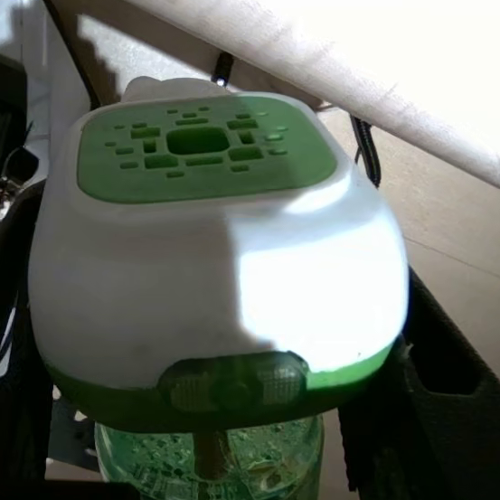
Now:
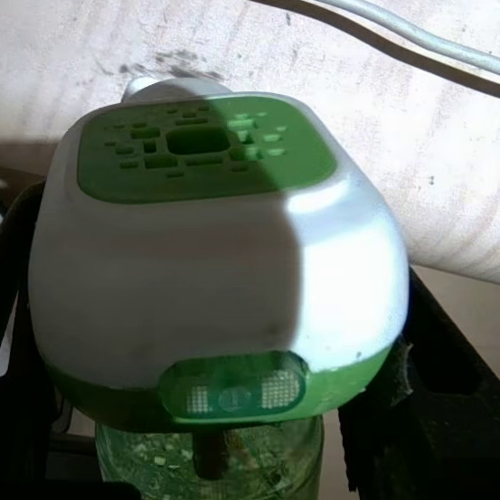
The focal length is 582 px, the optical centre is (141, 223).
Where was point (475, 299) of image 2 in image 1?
out of view
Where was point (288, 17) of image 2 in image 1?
out of view
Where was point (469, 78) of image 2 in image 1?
out of view
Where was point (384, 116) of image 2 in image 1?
out of view
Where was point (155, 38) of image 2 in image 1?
out of view
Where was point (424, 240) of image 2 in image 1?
out of view
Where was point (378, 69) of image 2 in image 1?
out of view
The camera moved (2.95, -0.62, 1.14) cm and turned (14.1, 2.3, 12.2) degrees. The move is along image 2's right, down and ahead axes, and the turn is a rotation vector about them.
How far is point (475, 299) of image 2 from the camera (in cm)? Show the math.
In image 1: out of view, so can't triangulate
Depth by eye ≈ 131.8 cm
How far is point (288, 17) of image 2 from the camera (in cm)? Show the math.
In image 1: out of view, so can't triangulate
Depth by eye ≈ 28.2 cm
